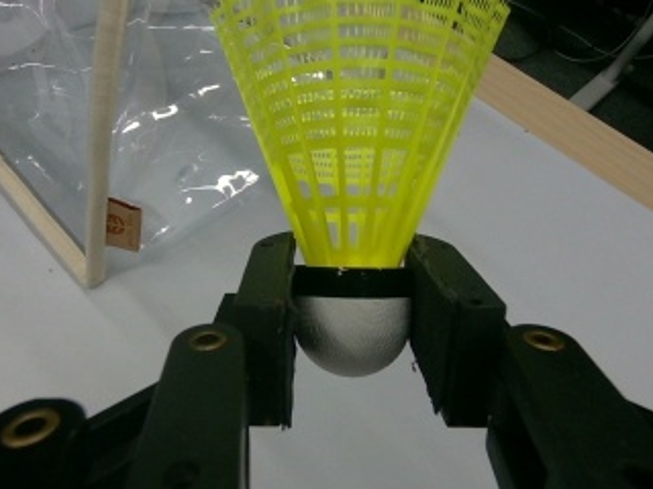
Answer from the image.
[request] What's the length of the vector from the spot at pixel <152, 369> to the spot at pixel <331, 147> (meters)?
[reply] 0.190
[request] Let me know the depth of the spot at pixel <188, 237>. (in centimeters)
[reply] 27.1
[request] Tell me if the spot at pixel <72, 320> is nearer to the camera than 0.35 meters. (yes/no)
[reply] yes
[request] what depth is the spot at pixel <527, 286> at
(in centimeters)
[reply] 28.4
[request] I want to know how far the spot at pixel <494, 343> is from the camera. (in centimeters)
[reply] 7.5
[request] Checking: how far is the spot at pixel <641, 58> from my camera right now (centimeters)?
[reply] 142.3
